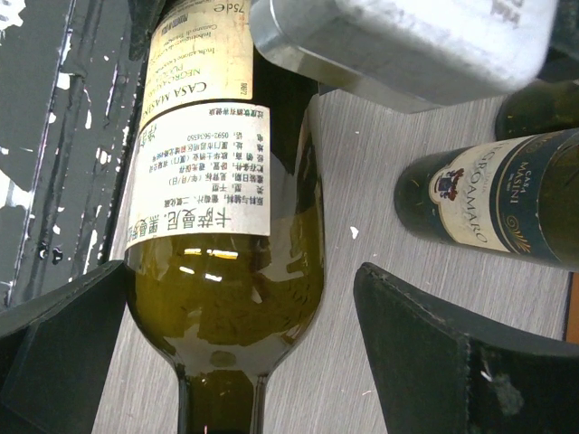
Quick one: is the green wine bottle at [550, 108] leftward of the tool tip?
No

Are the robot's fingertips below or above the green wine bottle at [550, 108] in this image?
Below

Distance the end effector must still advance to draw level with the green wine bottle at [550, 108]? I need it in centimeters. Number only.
16.0

